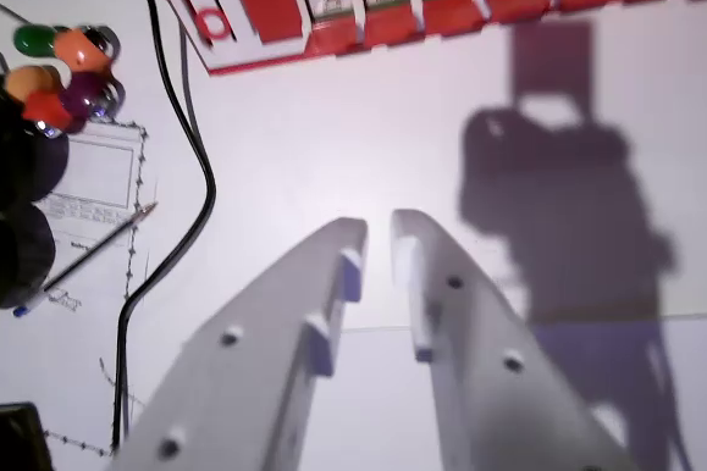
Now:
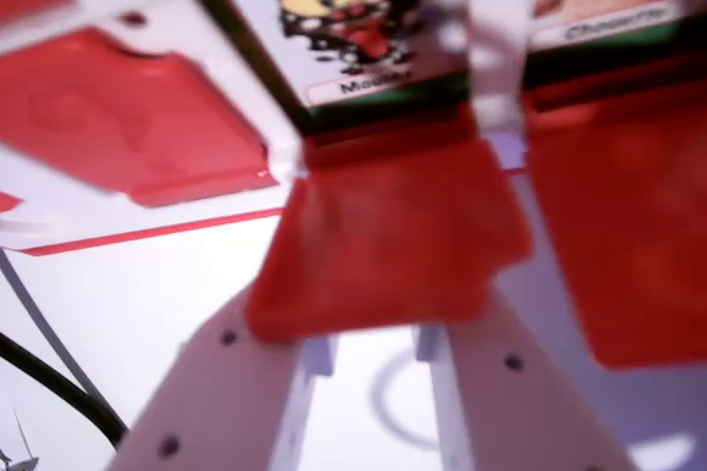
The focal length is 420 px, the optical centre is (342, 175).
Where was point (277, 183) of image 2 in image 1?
[305, 38]
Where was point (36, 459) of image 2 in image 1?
[155, 203]
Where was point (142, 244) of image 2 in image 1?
[248, 81]
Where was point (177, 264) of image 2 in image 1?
[259, 90]
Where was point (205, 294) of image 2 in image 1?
[267, 104]
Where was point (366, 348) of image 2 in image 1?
[326, 129]
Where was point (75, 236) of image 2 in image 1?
[234, 61]
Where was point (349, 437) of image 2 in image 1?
[314, 176]
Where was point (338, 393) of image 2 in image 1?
[312, 152]
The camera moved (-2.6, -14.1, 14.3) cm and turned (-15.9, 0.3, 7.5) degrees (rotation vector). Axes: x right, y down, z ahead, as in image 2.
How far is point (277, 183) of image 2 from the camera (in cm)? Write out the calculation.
In image 1: (305, 38)
Lens distortion: small
With the camera's turn undone = (305, 38) rotated by (15.9, -0.3, -7.5) degrees = (269, -100)
Disparity in y = -100 - 183 = -283 px
Pixels from centre = -100 - 175 = -275 px
Depth = (focal length * move down - pixels from centre * move ahead) / disparity = (420 * (-14.1) - (-275) * 14.3) / (-283) = (-5922 - (-3932.5)) / (-283) = -1989.5 / (-283) = 7.0 cm
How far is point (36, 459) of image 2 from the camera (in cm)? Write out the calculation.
In image 1: (155, 203)
Lens distortion: small
With the camera's turn undone = (155, 203) rotated by (15.9, -0.3, -7.5) degrees = (148, 110)
Disparity in y = 110 - 459 = -349 px
Pixels from centre = 110 - 175 = -65 px
Depth = (focal length * move down - pixels from centre * move ahead) / disparity = (420 * (-14.1) - (-65) * 14.3) / (-349) = (-5922 - (-929.5)) / (-349) = -4992.5 / (-349) = 14.3 cm
